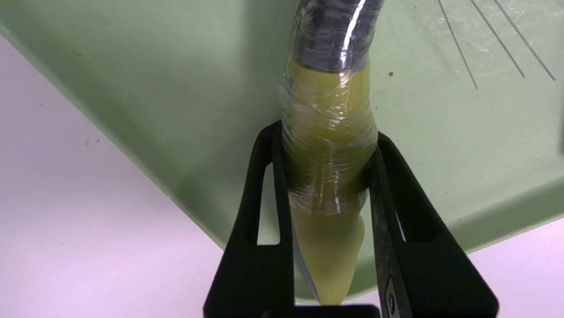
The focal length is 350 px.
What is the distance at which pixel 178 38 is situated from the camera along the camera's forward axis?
0.362ft

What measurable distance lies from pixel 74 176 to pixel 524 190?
18.6 cm

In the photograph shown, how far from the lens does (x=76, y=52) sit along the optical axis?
11.3 centimetres

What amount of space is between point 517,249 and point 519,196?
0.128 ft

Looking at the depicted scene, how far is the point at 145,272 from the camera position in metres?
0.175

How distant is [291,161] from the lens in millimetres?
116

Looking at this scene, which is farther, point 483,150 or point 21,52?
point 483,150

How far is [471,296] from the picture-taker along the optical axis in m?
0.069

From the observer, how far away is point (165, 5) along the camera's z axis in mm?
105

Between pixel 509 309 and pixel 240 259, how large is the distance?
0.189m

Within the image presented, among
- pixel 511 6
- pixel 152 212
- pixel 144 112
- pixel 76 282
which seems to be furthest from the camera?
pixel 76 282

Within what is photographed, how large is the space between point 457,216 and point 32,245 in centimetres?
19.3

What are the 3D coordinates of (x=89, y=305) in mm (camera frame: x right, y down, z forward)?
(-102, 77, 190)

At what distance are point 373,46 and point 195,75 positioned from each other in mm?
59

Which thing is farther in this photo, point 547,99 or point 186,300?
point 186,300

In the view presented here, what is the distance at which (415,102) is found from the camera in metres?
0.121

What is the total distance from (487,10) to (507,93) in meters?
0.032

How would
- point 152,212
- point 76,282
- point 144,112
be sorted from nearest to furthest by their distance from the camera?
1. point 144,112
2. point 152,212
3. point 76,282

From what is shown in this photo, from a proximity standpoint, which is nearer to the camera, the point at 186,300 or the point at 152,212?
the point at 152,212

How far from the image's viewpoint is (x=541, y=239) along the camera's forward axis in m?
0.162

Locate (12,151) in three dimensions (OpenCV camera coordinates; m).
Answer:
(-0.103, -0.003, 0.137)

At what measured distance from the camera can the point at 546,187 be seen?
0.141 meters

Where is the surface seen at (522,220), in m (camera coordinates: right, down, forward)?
(0.102, 0.026, 0.143)
